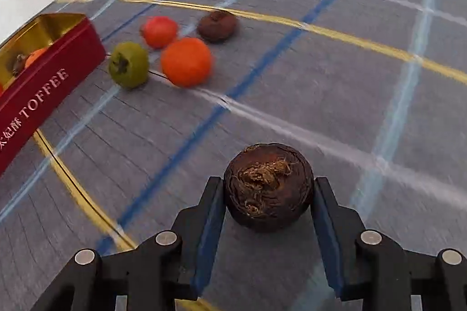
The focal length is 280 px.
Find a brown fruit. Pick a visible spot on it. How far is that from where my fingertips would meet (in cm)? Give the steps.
Where the fingertips would meet: at (270, 191), depth ≈ 12.9 cm
Brown fruit: at (267, 189), depth ≈ 10.3 cm
Forward = object depth − fingertip depth = 10.3 − 12.9 = -2.6 cm
Right of the fingertips ≈ -0.1 cm
Down from the fingertips ≈ -0.8 cm
Total distance = √(forward² + right² + down²) = √((-2.6)² + (-0.1)² + (-0.8)²) = 2.7 cm
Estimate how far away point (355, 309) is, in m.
0.097
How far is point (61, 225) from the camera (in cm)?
13.2
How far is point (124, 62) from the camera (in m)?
0.192
